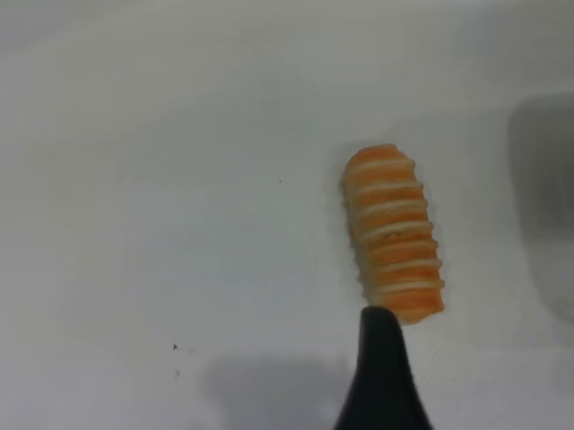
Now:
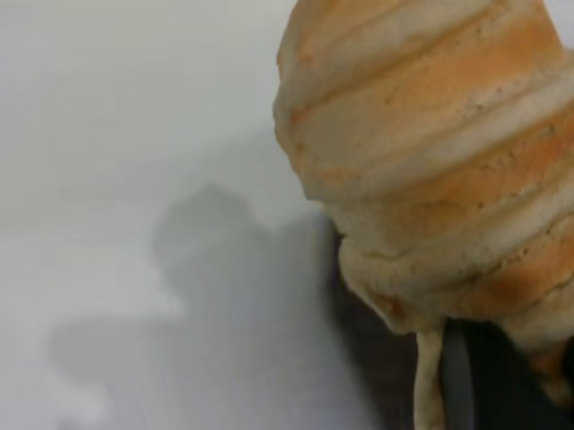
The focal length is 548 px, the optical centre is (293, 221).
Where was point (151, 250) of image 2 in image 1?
[393, 117]
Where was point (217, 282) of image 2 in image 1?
[434, 142]
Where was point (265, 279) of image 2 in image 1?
[467, 144]
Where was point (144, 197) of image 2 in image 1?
[392, 85]
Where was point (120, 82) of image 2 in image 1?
[383, 13]
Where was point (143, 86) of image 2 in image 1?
[397, 16]
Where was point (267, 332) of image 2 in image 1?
[465, 177]
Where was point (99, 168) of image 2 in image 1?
[366, 65]
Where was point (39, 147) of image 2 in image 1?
[332, 50]
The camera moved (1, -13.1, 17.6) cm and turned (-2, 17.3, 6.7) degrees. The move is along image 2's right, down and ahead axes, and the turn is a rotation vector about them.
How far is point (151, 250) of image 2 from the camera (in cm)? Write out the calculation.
In image 1: (393, 117)
Lens distortion: small
Corrected for the turn = (393, 117) rotated by (2, -17.3, -6.7) degrees = (213, 96)
Disparity in y = 96 - 250 = -154 px
Pixels from centre = 96 - 221 = -125 px
Depth = (focal length * move down - pixels from centre * move ahead) / disparity = (548 * (-13.1) - (-125) * 17.6) / (-154) = (-7178.8 - (-2200)) / (-154) = -4978.8 / (-154) = 32.3 cm
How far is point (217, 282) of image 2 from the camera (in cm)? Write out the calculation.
In image 1: (434, 142)
Lens distortion: small
Corrected for the turn = (434, 142) rotated by (2, -17.3, -6.7) degrees = (255, 119)
Disparity in y = 119 - 282 = -163 px
Pixels from centre = 119 - 221 = -102 px
Depth = (focal length * move down - pixels from centre * move ahead) / disparity = (548 * (-13.1) - (-102) * 17.6) / (-163) = (-7178.8 - (-1795.2)) / (-163) = -5383.6 / (-163) = 33.0 cm
